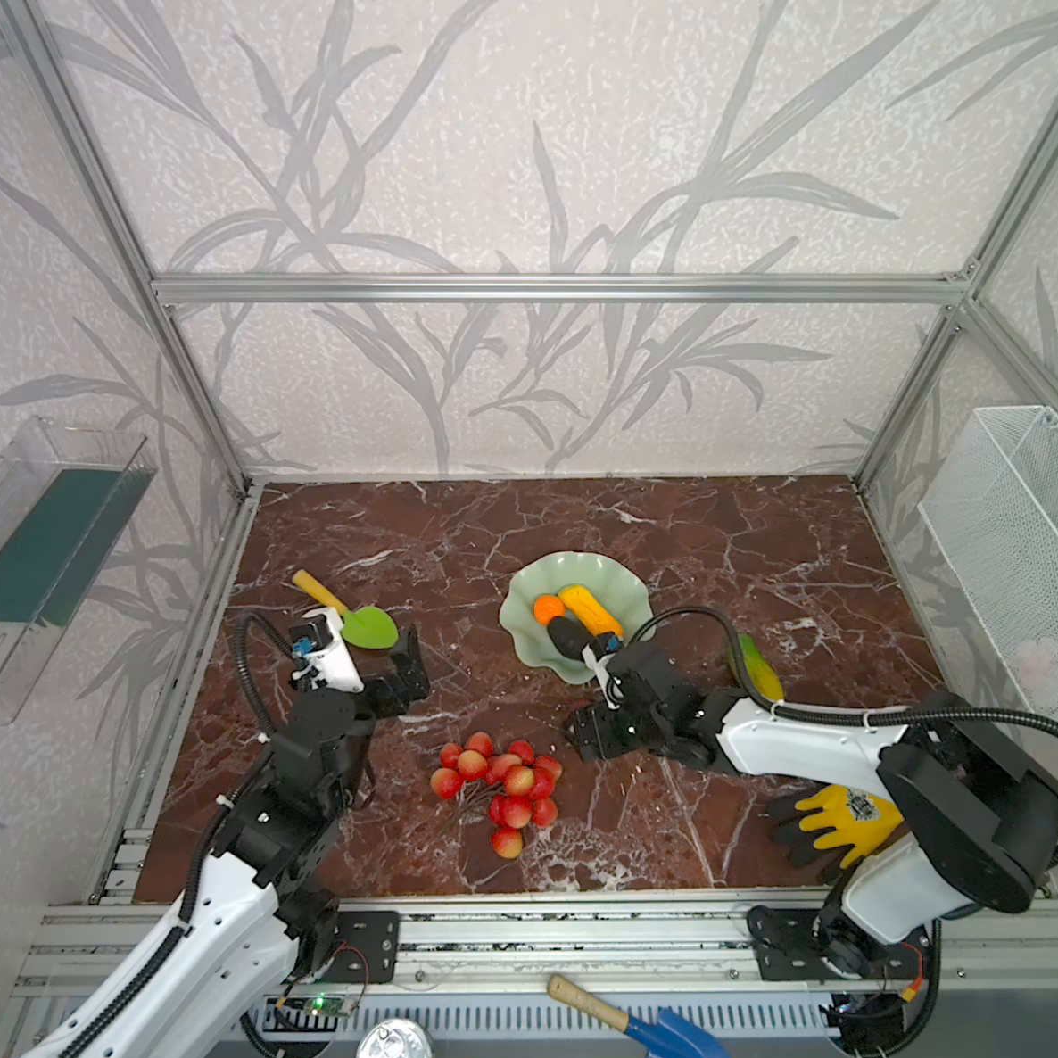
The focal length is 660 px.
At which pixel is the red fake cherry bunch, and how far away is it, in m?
(515, 789), 0.783 m
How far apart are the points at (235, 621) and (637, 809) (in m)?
0.67
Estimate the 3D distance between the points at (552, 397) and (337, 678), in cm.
66.2
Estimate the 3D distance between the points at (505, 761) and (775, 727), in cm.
36.8
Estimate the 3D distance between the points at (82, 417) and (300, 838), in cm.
63.2
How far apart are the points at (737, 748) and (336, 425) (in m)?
0.88
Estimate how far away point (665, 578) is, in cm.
109.7
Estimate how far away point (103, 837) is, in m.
0.88
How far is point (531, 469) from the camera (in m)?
1.27
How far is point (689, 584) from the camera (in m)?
1.09
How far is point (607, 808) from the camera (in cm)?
86.3
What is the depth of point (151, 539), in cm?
100.5
